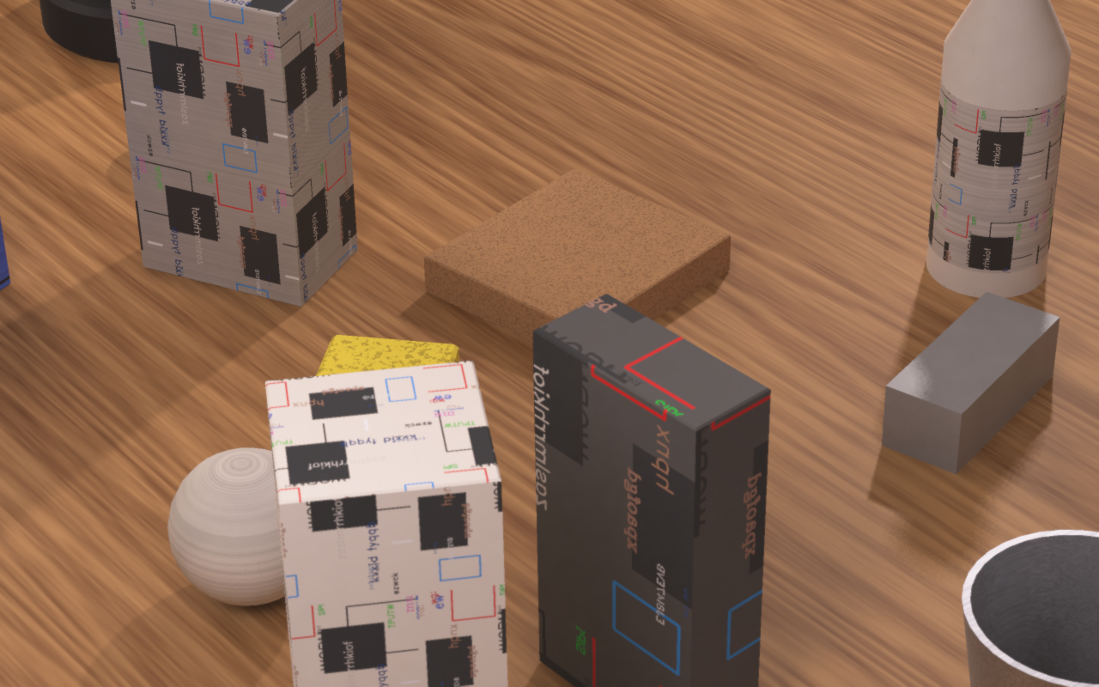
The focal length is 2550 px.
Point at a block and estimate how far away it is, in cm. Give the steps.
Location: (969, 382)
Edge pixels: (932, 342), (1009, 419)
Size in pixels = √((1009 - 932)² + (419 - 342)²) = 109 px
Real size ≈ 5.1 cm
Distance from the camera = focal length × real size / size in pixels = 2550 × 5.1 / 109 = 119.3 cm
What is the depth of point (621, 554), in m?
0.976
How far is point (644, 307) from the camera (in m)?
1.253
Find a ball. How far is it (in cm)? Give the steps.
Location: (229, 528)
Edge pixels: (216, 454), (230, 604)
Size in pixels = √((230 - 216)² + (604 - 454)²) = 151 px
Real size ≈ 6.3 cm
Distance from the camera = focal length × real size / size in pixels = 2550 × 6.3 / 151 = 106.4 cm
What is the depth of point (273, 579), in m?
1.056
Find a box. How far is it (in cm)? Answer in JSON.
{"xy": [646, 504], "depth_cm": 94.9}
